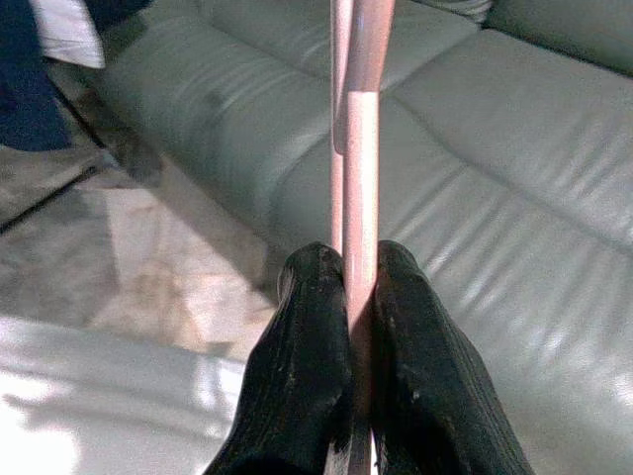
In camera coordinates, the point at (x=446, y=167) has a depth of 19.9 inches.
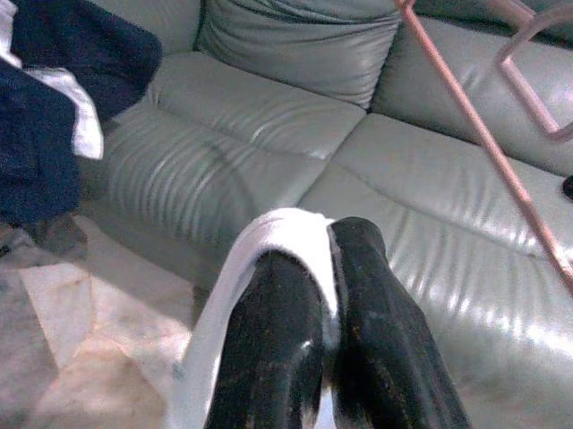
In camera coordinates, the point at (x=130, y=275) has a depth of 36.1 inches.
